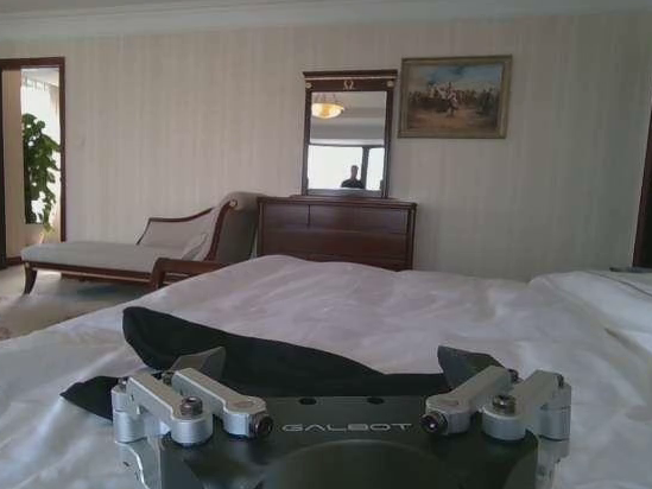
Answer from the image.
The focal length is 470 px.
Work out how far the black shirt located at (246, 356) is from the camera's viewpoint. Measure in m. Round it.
0.6 meters
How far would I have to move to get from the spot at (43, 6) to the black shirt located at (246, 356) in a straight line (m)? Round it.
4.8 meters
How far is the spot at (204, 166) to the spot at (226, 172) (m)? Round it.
0.2 meters
